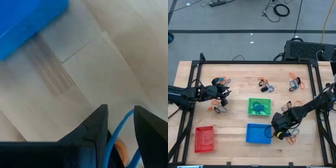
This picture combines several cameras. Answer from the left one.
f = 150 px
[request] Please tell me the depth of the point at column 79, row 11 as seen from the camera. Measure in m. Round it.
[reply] It's 0.11 m away.
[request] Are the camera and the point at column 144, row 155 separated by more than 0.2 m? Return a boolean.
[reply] False
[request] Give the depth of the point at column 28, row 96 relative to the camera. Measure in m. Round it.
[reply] About 0.16 m.
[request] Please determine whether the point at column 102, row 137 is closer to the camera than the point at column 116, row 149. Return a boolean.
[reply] True
